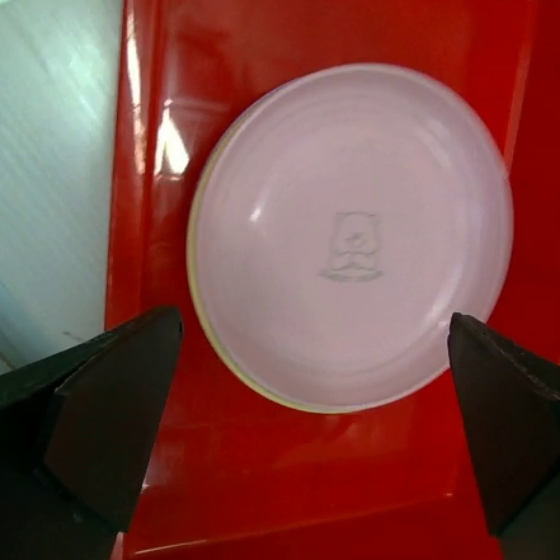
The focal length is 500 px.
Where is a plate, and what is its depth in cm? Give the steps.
Pixel: (349, 225)
Opposite edges: (312, 74), (387, 402)
Span in pixels = √((387 - 312)² + (402 - 74)²) = 336 px
Physical span ≈ 20.0 cm
Distance from the camera = focal length · physical span / span in pixels = 500 · 20.0 / 336 = 29.8 cm
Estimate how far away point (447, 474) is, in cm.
40.5
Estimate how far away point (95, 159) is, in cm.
26.3
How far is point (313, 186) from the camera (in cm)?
29.6
